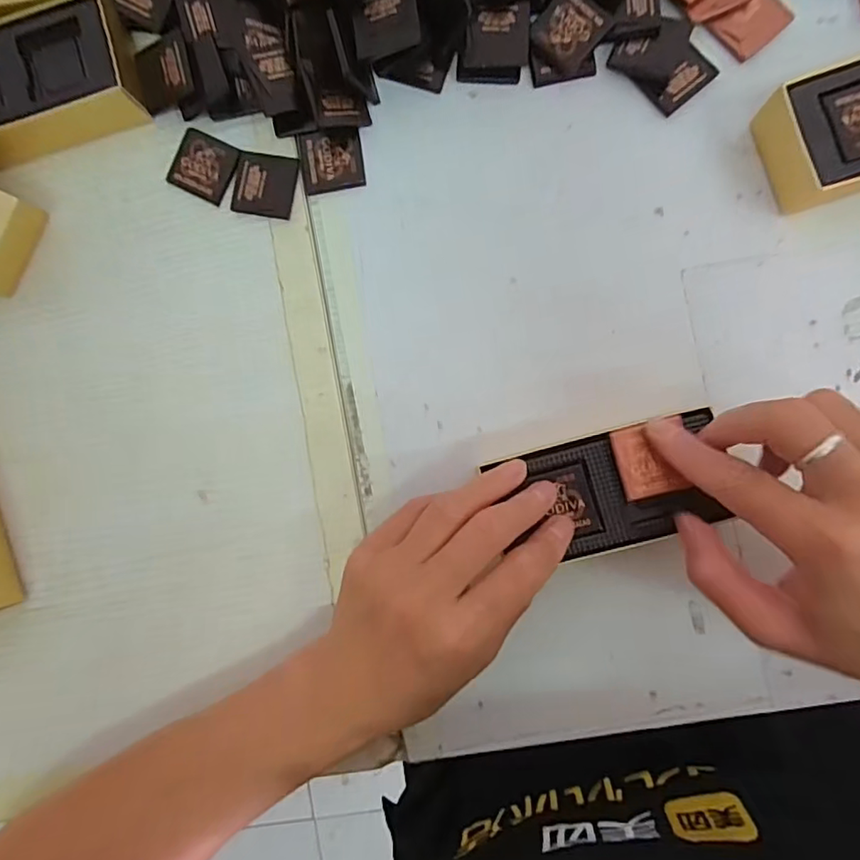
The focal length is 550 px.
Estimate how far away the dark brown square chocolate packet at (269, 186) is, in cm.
30.5
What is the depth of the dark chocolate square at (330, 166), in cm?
30.5
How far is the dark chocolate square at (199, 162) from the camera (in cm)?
30.7
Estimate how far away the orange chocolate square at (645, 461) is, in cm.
25.4
